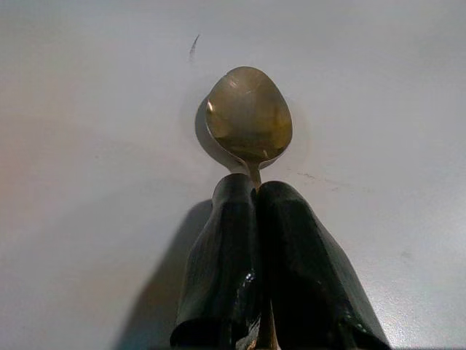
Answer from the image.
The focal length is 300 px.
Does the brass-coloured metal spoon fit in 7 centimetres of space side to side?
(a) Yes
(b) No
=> a
